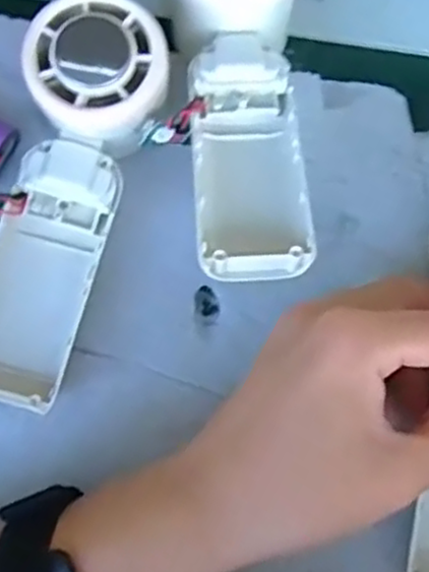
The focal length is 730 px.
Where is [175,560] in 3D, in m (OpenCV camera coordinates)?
(-0.012, 0.086, 0.235)

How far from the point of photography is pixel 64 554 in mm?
239

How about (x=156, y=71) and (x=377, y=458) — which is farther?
(x=156, y=71)

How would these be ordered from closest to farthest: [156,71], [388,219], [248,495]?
1. [248,495]
2. [156,71]
3. [388,219]

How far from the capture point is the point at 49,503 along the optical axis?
0.26 m

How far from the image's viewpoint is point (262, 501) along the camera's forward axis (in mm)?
237

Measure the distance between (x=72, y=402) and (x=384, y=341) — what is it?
0.443 ft

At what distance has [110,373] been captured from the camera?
0.31 meters

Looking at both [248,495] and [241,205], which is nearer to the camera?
[248,495]

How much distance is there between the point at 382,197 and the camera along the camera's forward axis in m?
0.32

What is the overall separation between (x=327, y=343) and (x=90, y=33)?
6.02 inches

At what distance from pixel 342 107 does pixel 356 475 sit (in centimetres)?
17.2

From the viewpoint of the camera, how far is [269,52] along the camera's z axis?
0.30m

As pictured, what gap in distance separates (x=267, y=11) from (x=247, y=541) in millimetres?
209

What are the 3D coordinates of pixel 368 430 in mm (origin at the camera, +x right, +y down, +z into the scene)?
(51, 47, 240)

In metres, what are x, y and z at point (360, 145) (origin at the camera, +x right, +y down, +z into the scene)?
(0.066, -0.063, 0.322)

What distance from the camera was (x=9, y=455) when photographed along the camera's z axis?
0.30m

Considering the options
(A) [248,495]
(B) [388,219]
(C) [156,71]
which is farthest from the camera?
(B) [388,219]

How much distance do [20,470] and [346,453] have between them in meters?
0.14

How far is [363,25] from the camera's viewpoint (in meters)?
0.35

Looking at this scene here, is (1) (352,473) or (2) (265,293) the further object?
(2) (265,293)

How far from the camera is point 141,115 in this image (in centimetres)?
29.2

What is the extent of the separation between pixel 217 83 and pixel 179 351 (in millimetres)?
114
